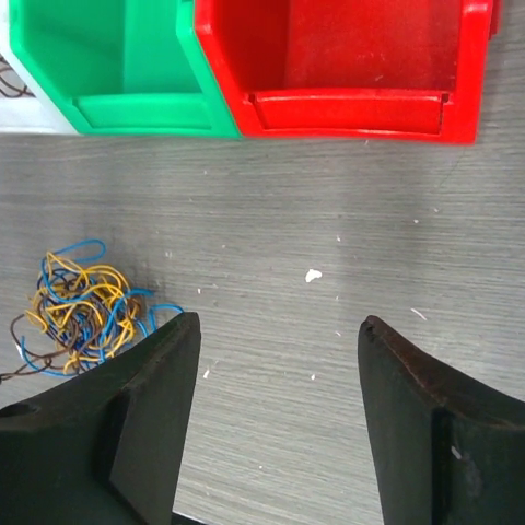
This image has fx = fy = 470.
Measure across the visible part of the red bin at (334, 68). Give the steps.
True span ≈ 11.8 cm
Edge pixels: (213, 71), (483, 71)
Span in the image = 483 - 213 = 270 px
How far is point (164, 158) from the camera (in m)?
0.318
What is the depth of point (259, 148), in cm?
28.8
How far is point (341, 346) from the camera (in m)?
0.282
